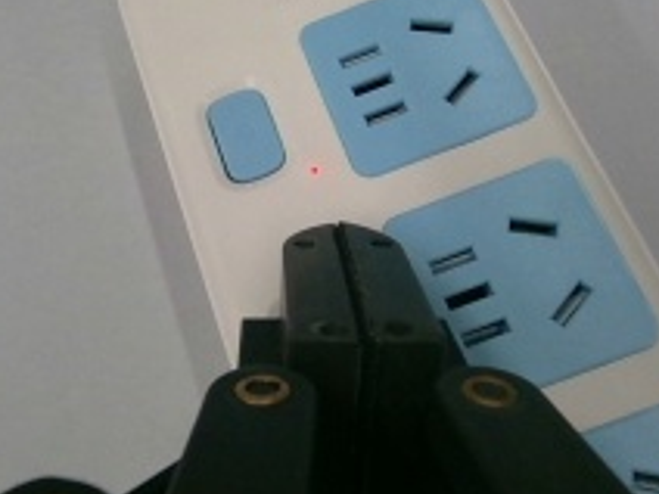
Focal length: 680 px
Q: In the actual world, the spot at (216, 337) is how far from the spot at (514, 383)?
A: about 8.2 cm
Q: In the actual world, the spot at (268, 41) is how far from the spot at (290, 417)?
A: about 8.4 cm
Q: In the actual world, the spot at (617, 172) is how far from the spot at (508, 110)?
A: about 4.0 cm
